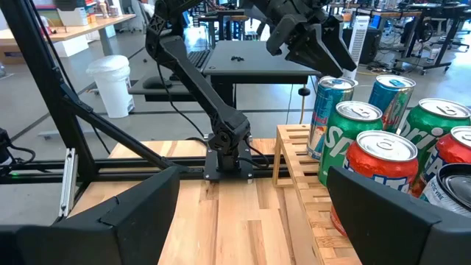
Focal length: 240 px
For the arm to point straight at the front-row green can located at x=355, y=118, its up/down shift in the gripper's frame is 1.0 inches down.
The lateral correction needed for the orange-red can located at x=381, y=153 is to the right.
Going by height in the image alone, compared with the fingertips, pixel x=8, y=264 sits lower.
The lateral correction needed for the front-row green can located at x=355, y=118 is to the right.
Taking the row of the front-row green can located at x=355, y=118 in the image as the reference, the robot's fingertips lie below it.
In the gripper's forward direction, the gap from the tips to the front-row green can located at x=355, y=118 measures 6.8 inches.
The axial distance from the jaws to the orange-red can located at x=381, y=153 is 4.2 inches.
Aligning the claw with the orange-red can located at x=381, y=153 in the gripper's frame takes 5.1 inches right and 1.6 inches down.
